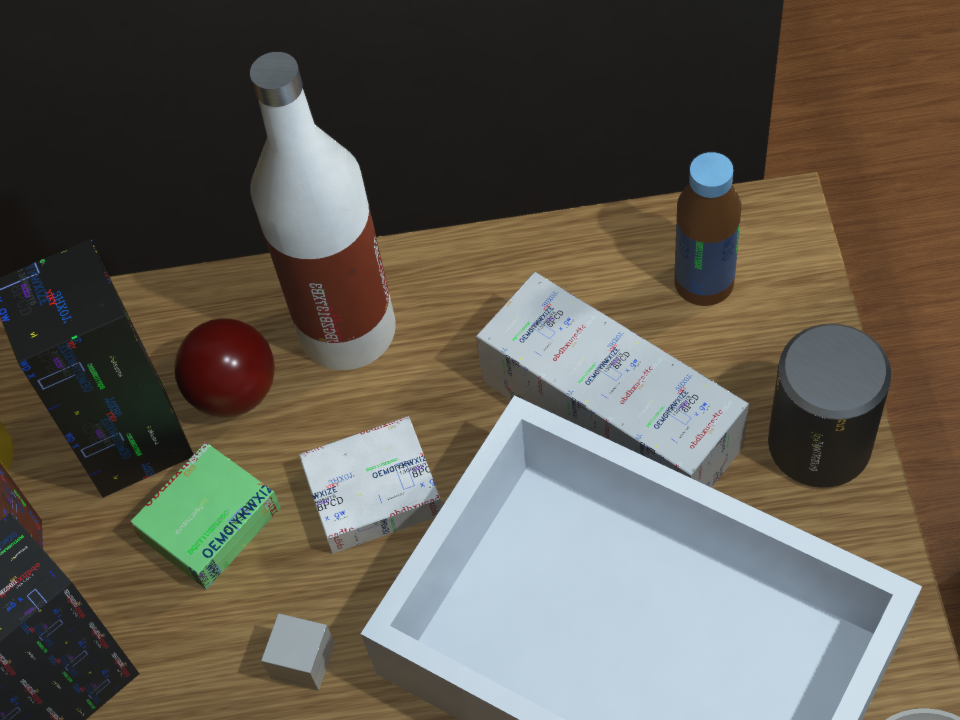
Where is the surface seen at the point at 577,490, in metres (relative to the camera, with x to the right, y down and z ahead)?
(0.070, 0.094, 1.178)

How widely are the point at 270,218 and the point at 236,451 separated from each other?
0.690ft

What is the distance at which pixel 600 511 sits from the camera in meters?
1.169

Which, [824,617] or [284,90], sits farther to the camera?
[824,617]

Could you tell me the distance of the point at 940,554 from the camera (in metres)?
2.093

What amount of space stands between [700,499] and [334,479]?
264 mm

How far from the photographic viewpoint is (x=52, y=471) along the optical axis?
4.020 feet

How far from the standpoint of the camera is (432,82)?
4.672 feet

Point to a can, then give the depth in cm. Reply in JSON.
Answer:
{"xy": [828, 404], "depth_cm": 107.7}

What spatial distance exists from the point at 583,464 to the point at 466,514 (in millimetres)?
91

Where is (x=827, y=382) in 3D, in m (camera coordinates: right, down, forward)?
(0.230, 0.015, 1.086)

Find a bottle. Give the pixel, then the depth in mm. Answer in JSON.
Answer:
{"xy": [707, 232], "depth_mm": 1171}

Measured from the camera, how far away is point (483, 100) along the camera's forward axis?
1453mm

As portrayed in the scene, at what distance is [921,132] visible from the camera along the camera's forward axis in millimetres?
2438

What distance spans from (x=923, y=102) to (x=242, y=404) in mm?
1580

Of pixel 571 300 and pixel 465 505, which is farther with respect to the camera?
pixel 571 300

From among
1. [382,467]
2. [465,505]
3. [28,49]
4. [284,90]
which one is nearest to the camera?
[284,90]

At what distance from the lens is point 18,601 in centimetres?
99.5

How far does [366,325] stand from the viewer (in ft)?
3.970
